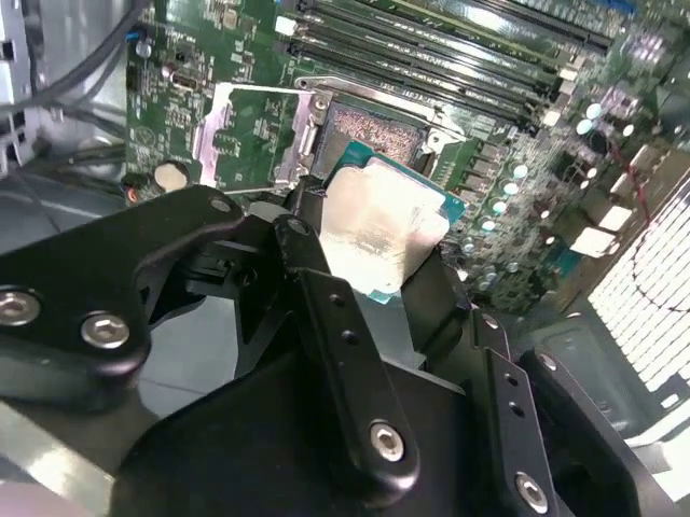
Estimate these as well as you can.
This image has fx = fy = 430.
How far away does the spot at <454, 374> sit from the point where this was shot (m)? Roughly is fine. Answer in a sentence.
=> Measured from the camera, the spot at <454, 374> is 0.10 m away.
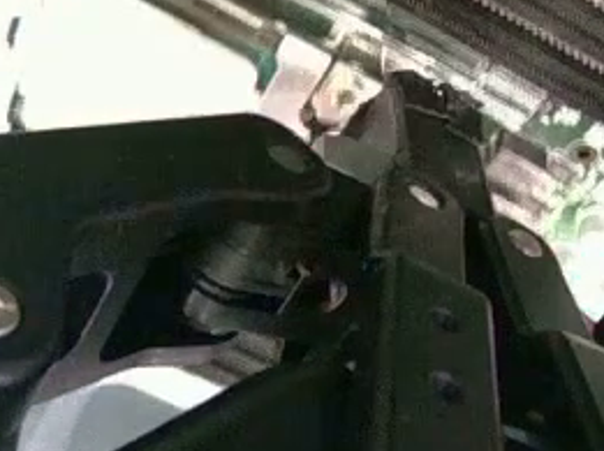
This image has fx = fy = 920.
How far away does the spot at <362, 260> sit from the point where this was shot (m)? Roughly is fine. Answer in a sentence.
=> Measured from the camera, the spot at <362, 260> is 0.11 m away.
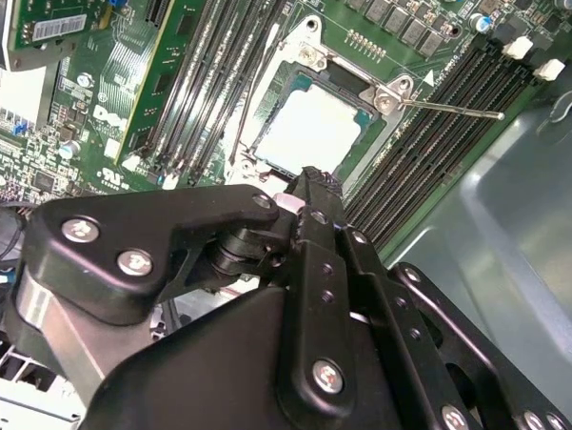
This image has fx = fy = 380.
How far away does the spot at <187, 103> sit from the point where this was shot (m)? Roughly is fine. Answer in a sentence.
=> Measured from the camera, the spot at <187, 103> is 0.20 m away.
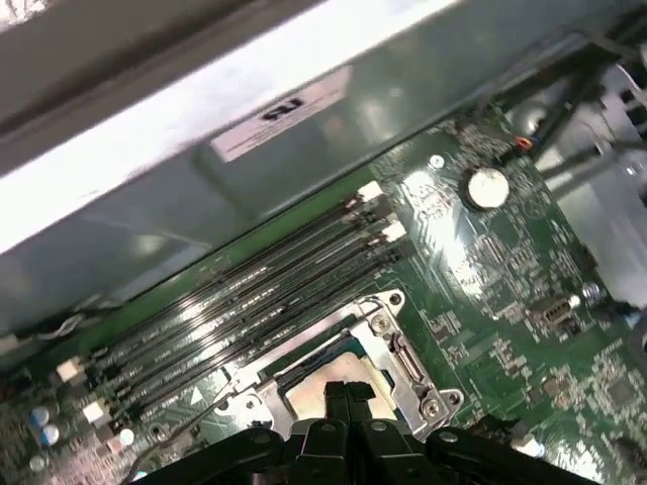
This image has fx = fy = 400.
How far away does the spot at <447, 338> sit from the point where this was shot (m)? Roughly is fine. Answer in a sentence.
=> Measured from the camera, the spot at <447, 338> is 0.19 m away.
